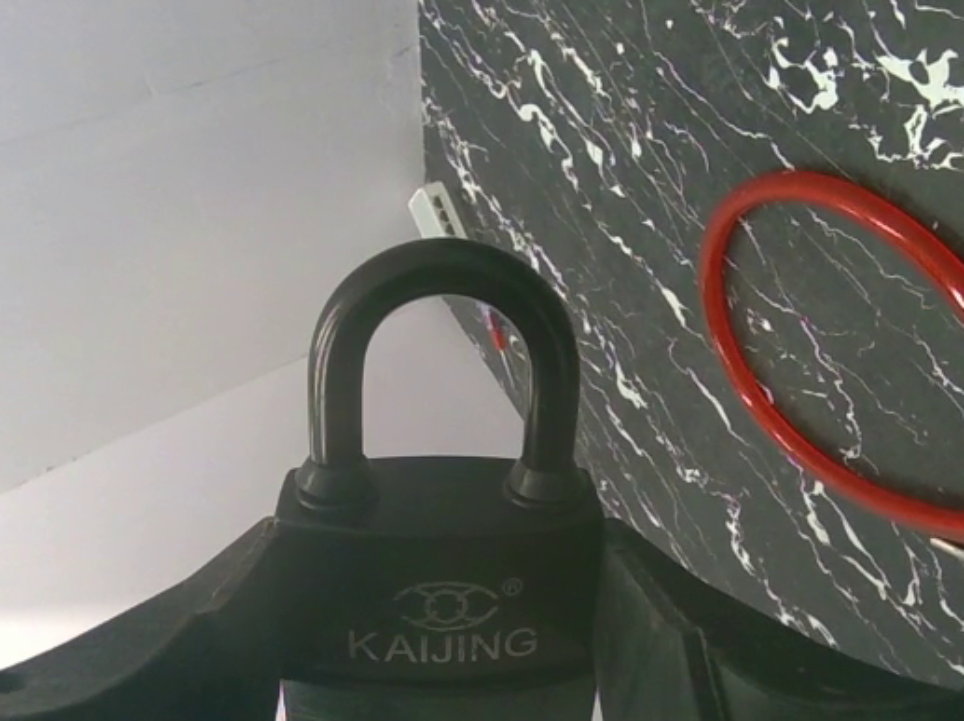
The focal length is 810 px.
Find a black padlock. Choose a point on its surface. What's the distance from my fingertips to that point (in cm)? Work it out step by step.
Where the fingertips would meet: at (446, 536), depth ≈ 14.9 cm
Black padlock: at (435, 546), depth ≈ 12.7 cm
Forward = object depth − fingertip depth = 12.7 − 14.9 = -2.2 cm
Right of the fingertips ≈ -0.1 cm
Down from the fingertips ≈ -0.1 cm
Total distance = √(forward² + right² + down²) = √((-2.2)² + (-0.1)² + (-0.1)²) = 2.2 cm
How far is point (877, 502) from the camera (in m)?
0.40
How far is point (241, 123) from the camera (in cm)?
68.6
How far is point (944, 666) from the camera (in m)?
0.43
